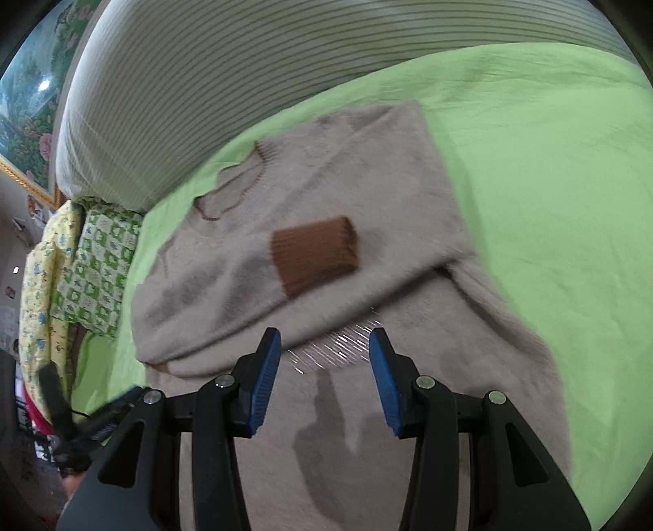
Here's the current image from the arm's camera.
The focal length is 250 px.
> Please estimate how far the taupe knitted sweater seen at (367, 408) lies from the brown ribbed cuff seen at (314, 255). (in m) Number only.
0.111
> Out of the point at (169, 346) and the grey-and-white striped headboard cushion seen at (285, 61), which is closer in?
grey-and-white striped headboard cushion seen at (285, 61)
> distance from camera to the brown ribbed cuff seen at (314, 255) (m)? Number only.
0.177
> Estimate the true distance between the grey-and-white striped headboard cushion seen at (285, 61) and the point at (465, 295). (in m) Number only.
0.276
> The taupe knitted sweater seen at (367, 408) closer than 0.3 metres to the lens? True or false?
True.
